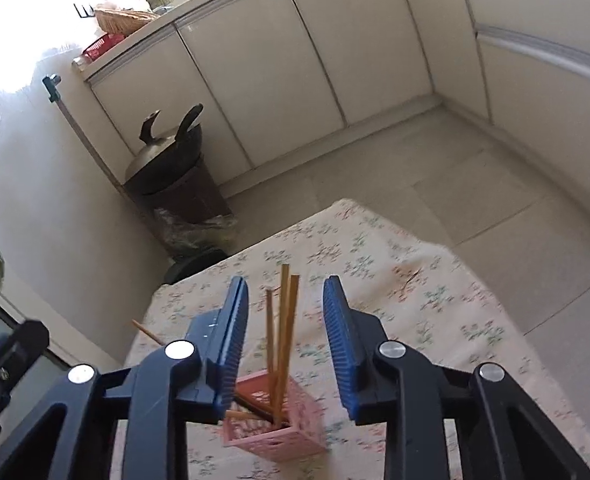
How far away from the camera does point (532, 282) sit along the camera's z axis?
23.07 inches

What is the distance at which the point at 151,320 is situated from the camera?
592 millimetres

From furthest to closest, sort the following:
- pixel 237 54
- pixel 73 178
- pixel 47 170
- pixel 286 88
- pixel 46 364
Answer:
pixel 286 88
pixel 237 54
pixel 73 178
pixel 47 170
pixel 46 364

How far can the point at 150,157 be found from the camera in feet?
2.900

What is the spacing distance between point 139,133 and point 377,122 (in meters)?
0.936

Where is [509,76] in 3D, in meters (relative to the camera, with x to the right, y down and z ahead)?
(0.565, -0.406, 0.651)

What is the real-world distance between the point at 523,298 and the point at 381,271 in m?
0.390

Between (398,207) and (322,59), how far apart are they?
23.10 inches

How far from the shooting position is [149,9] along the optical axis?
1.226 m

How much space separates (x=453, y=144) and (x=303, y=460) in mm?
1061

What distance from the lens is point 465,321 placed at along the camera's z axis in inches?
14.05

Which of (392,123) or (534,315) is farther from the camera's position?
(392,123)

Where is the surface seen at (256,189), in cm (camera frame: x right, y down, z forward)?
(-15.7, -20.8, 135.2)

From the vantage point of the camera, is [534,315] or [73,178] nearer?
[534,315]

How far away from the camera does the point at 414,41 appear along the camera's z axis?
1024 mm

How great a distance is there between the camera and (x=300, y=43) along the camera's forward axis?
998 mm

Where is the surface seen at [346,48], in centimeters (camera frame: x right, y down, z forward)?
(18.9, -67.4, 102.7)

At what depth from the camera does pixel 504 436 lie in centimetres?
5.1

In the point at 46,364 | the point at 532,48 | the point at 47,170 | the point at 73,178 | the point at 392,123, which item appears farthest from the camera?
the point at 392,123

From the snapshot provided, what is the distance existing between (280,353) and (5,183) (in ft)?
2.306

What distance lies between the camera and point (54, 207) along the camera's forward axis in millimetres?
676

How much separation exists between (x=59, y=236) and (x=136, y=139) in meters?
0.593

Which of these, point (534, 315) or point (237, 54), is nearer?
point (534, 315)
